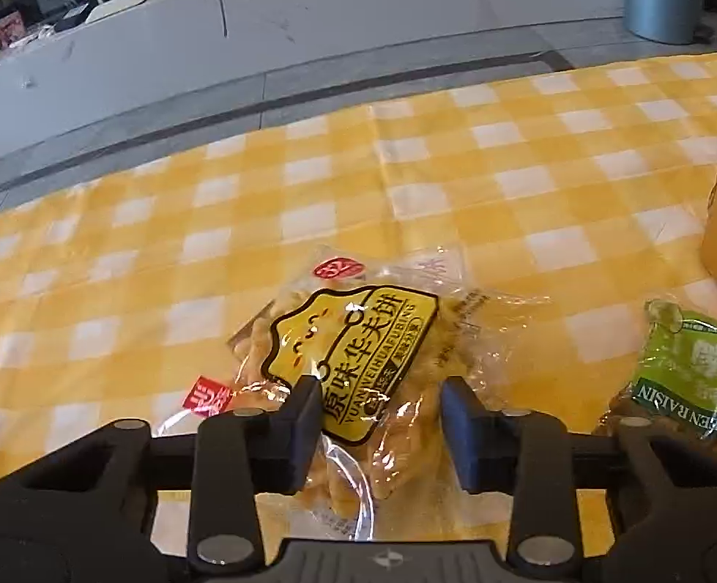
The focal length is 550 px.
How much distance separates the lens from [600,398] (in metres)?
0.200

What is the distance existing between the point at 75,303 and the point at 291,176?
15.7 centimetres

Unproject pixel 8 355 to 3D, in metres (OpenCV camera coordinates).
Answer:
(-0.209, 0.041, 0.278)

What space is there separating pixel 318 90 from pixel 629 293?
1.217m

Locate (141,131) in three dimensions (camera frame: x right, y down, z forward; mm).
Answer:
(-597, -428, 1369)

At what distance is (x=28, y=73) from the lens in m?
1.342

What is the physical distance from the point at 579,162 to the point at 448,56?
3.830 ft

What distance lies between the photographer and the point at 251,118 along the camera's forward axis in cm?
128.3

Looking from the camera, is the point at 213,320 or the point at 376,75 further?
the point at 376,75

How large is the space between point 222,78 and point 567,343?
1.459 m

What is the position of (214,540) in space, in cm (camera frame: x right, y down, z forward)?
(-1.9, 3.2, 6.4)

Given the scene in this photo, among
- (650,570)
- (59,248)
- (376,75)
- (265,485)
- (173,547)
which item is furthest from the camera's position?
(376,75)

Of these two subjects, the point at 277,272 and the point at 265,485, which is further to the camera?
the point at 277,272

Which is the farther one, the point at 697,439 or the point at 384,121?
the point at 384,121

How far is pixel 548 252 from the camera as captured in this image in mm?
257

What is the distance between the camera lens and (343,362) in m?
0.171

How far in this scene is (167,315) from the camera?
0.907ft

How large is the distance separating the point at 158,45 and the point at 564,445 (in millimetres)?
1562

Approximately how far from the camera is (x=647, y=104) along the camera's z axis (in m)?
0.334

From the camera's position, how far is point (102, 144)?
138.4 centimetres

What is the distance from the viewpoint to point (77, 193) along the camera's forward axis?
1.267 feet

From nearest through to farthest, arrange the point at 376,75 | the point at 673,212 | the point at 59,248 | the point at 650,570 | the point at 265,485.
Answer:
the point at 650,570 → the point at 265,485 → the point at 673,212 → the point at 59,248 → the point at 376,75

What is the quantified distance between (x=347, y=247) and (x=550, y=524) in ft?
0.743
